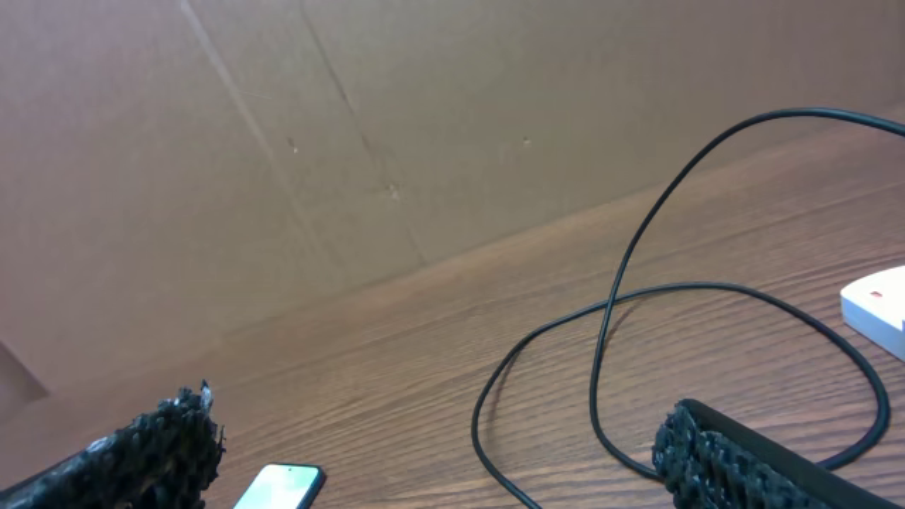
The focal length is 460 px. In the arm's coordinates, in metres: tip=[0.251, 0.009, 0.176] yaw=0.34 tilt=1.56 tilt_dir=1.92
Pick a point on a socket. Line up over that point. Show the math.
Socket: at (881, 306)
Where the gripper would land: below the picture
Gap right in the picture ≈ 0.205 m
Gap up in the picture ≈ 0.159 m
Picture right, in the arm's axes = (cos(yaw), sin(yaw)) = (cos(0.34), sin(0.34)) = (0.943, 0.333)
Picture up, in the arm's axes = (-sin(yaw), cos(yaw)) = (-0.333, 0.943)
Move = gap right × picture right + gap up × picture up = 0.205 × (0.943, 0.333) + 0.159 × (-0.333, 0.943) = (0.140, 0.218) m
Goal = tip + move = (0.251, 0.009) + (0.140, 0.218) = (0.391, 0.227) m
Distance to move = √(0.140² + 0.218²) = 0.259 m
Lined up before moving (within 0.02 m)? 0.259 ≥ 0.02, so no
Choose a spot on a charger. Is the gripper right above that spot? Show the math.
Charger: at (638, 296)
Where the gripper would land: below the picture
Gap right in the picture ≈ 0.099 m
Gap up in the picture ≈ 0.284 m
Picture right, in the arm's axes = (cos(yaw), sin(yaw)) = (cos(0.34), sin(0.34)) = (0.943, 0.333)
Picture up, in the arm's axes = (-sin(yaw), cos(yaw)) = (-0.333, 0.943)
Move = gap right × picture right + gap up × picture up = 0.099 × (0.943, 0.333) + 0.284 × (-0.333, 0.943) = (-0.001, 0.301) m
Goal = tip + move = (0.251, 0.009) + (-0.001, 0.301) = (0.250, 0.310) m
Distance to move = √((-0.001)² + 0.301²) = 0.301 m
Lined up (within 0.02 m)? 0.301 ≥ 0.02, so no
